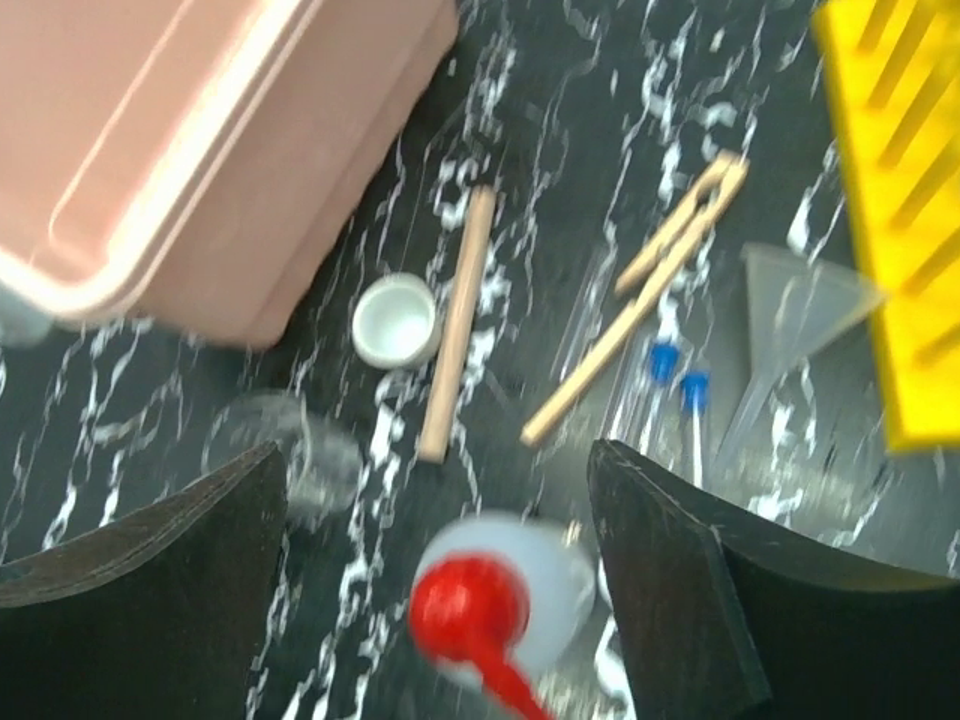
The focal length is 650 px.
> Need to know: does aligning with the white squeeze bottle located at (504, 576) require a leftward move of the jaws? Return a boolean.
false
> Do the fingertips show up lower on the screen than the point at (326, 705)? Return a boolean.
false
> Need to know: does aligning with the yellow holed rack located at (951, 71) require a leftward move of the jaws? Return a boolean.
false
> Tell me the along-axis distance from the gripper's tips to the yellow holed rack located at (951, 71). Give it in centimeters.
21.4
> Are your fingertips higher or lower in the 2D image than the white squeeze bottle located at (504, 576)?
higher
